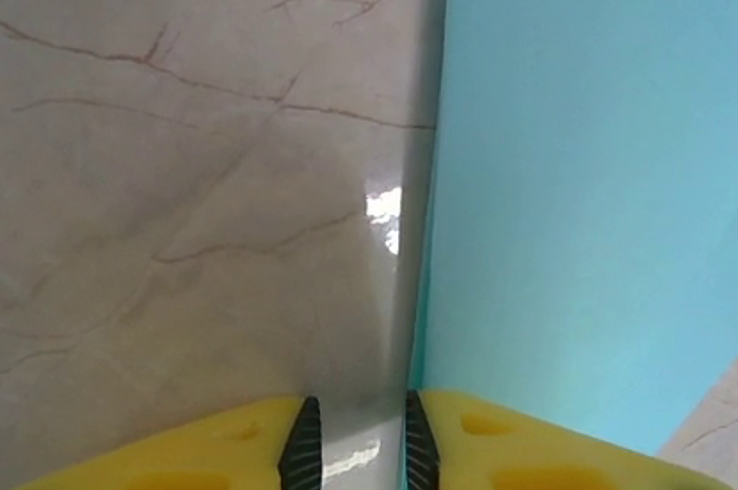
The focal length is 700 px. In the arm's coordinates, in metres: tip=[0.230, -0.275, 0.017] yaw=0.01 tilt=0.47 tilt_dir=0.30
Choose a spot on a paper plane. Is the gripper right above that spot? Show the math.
Paper plane: pixel (648, 87)
Where the gripper would land: (351, 414)
Error right in the image ≈ 0.045 m
Error up in the image ≈ 0.042 m
Image right, in the arm's axes = (cos(yaw), sin(yaw)) = (cos(0.01), sin(0.01)) = (1.000, 0.010)
Image up, in the arm's axes = (-sin(yaw), cos(yaw)) = (-0.010, 1.000)
Move = error right · image right + error up · image up = 0.045 · (1.000, 0.010) + 0.042 · (-0.010, 1.000) = (0.045, 0.042) m
Target = tip + move = (0.230, -0.275) + (0.045, 0.042) = (0.275, -0.233) m
Distance to move = √(0.045² + 0.042²) = 0.062 m
Lined up (within 0.02 m)? 0.062 ≥ 0.02, so no
